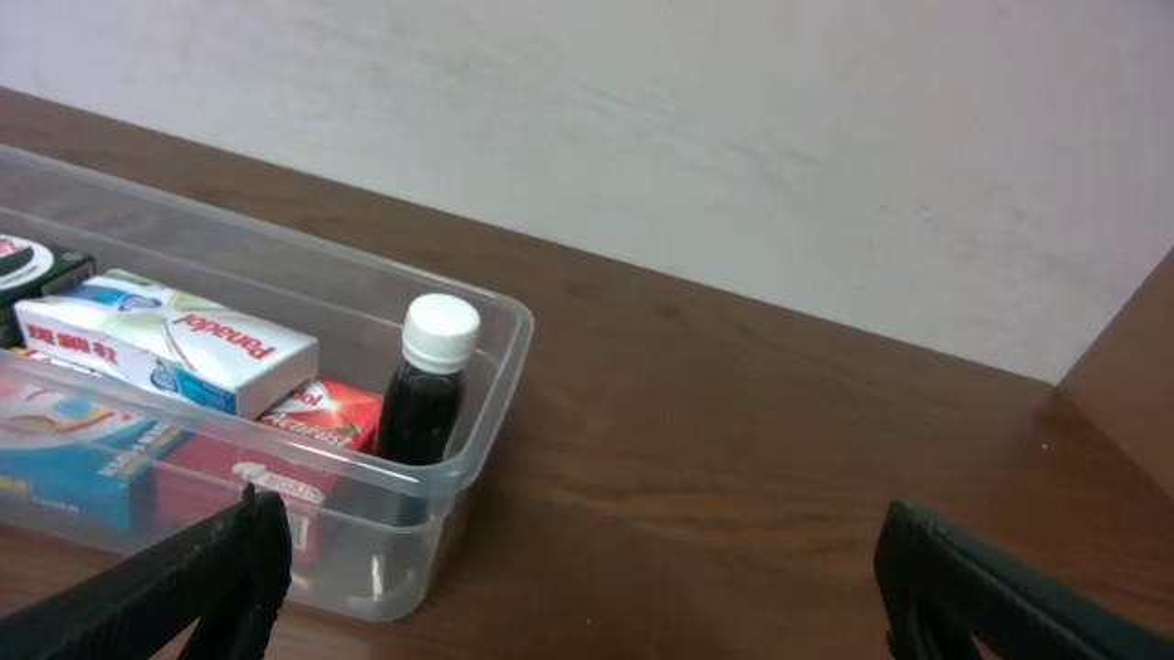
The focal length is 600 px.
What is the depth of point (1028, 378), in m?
0.652
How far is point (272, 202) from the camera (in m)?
0.516
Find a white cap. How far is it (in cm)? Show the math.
Position in the image: (443, 323)
Edge pixels: (432, 371), (447, 295)
Apparent size = sqrt((447 - 432)^2 + (371 - 295)^2) = 77 px
Physical size: about 3.1 cm
Distance from the camera = focal length * physical size / apparent size = 600 * 3.1 / 77 = 24.2 cm
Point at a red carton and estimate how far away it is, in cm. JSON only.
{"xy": [327, 413], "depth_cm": 27.9}
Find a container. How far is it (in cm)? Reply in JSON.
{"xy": [290, 277], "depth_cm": 30.0}
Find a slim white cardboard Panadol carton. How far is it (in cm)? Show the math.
Position in the image: (132, 329)
Edge pixels: (42, 298), (297, 386)
Apparent size = sqrt((297 - 42)^2 + (386 - 298)^2) = 270 px
Physical size: about 11.8 cm
Distance from the camera = focal length * physical size / apparent size = 600 * 11.8 / 270 = 26.2 cm
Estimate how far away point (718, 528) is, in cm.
34.2
